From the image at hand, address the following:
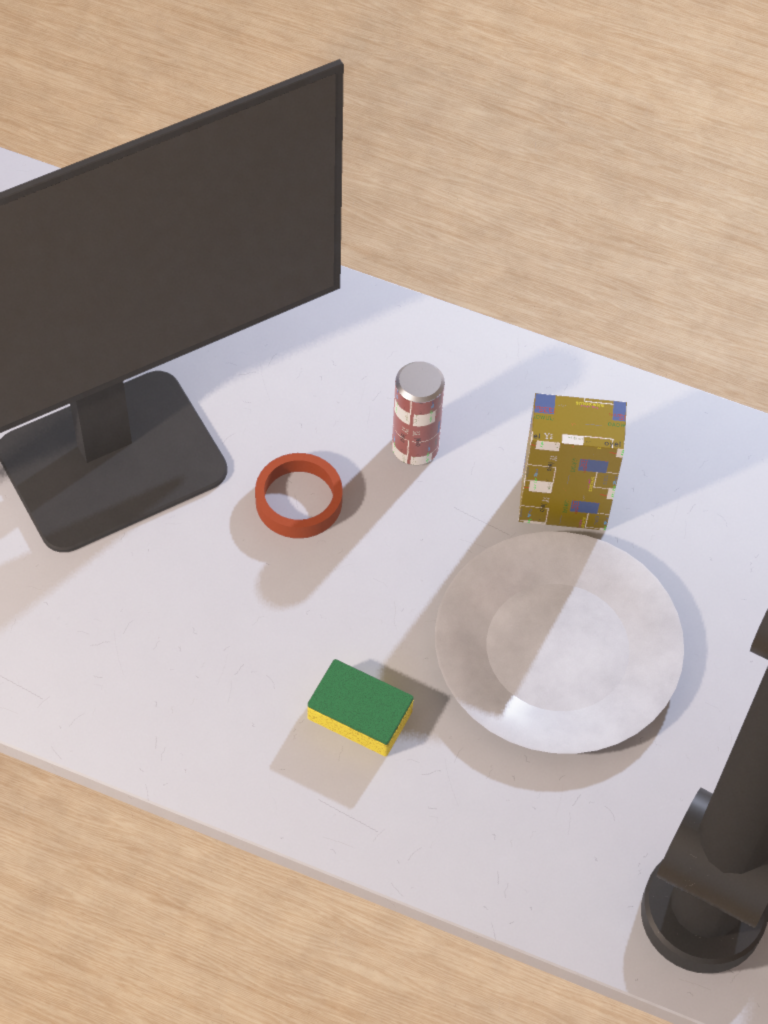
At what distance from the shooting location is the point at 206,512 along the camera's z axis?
7.597ft

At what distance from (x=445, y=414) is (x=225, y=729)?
458 millimetres

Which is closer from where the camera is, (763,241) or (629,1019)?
(629,1019)

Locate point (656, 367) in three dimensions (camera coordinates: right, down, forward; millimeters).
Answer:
(453, -240, 3510)

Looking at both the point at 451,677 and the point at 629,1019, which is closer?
the point at 451,677

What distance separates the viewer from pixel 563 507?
228.4 centimetres

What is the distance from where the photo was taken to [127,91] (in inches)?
149.17

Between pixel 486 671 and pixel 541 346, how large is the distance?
430 millimetres

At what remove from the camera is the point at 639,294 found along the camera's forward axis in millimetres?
3586

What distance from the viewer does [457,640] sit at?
7.307 ft

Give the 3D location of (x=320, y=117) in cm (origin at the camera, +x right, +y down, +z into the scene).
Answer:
(-6.1, -38.1, 203.9)

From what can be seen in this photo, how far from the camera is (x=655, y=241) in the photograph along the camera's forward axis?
143.54 inches

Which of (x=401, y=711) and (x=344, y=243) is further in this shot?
(x=344, y=243)

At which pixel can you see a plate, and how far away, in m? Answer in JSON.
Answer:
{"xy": [559, 642], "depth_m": 2.240}

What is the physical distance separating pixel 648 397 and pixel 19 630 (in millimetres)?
755

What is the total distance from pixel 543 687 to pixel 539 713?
3.2 centimetres

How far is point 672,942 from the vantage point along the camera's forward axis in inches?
80.35

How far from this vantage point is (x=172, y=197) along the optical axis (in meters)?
2.021
